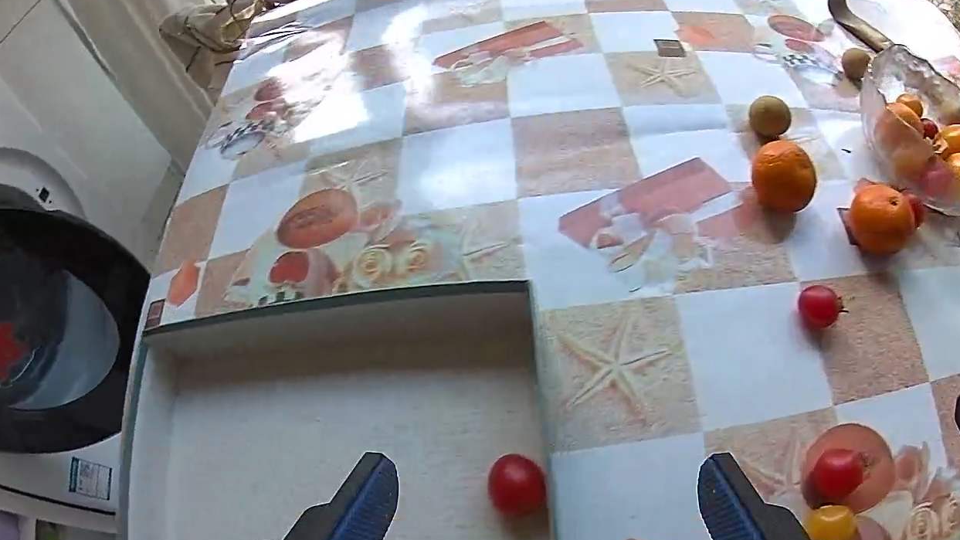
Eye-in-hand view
Operator: Compute the depth of the tan round fruit seen at (x=767, y=115) in camera coordinates. A rough figure will do. Tell me briefly.
Robot: The distance from the camera to the tan round fruit seen at (x=767, y=115) is 9 inches.
Operator: camera to the small red tomato seen at (x=513, y=485) distance pls
A rough figure will do. Tell me briefly.
Robot: Looking through the camera, the small red tomato seen at (x=513, y=485) is about 7 inches away.
